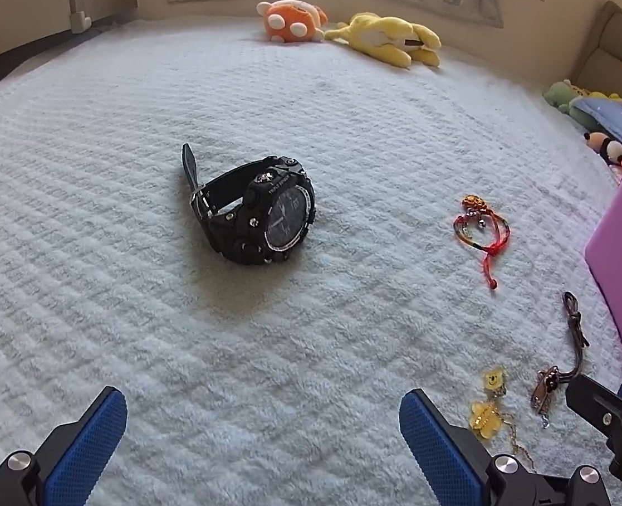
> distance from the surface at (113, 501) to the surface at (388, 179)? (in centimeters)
28.1
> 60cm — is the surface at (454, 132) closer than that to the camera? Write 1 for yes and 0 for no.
1
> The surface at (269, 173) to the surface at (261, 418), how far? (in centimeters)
12.1
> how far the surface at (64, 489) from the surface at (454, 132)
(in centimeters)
47.1
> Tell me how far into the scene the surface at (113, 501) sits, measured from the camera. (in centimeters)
9.1
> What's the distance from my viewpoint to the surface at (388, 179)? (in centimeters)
27.6
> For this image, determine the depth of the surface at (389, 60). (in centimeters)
61.2
